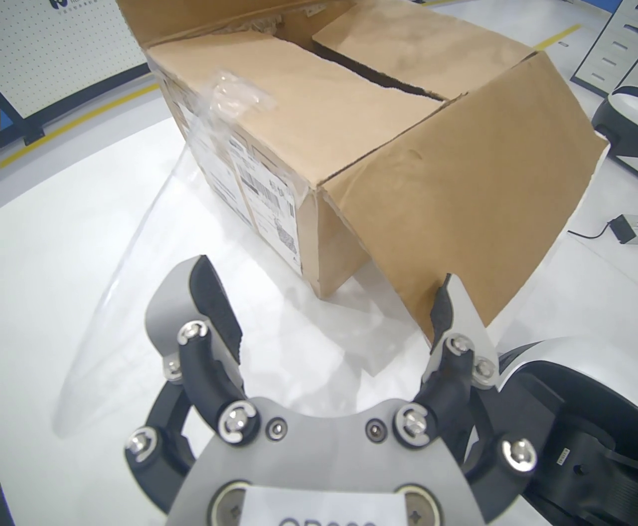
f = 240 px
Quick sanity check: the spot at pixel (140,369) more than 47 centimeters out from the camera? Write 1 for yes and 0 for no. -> 0
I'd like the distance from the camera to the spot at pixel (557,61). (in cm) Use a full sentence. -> The spot at pixel (557,61) lies at roughly 204.1 centimeters from the camera.
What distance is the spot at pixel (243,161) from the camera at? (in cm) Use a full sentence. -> The spot at pixel (243,161) sits 17.4 centimeters from the camera.
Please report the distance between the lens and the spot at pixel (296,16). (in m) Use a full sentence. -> The spot at pixel (296,16) appears at a camera distance of 0.264 meters.
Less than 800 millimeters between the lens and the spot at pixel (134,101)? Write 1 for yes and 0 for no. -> 0
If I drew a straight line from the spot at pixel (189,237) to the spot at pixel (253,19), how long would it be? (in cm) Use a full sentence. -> The straight-line distance between the spot at pixel (189,237) and the spot at pixel (253,19) is 25.5 centimeters.
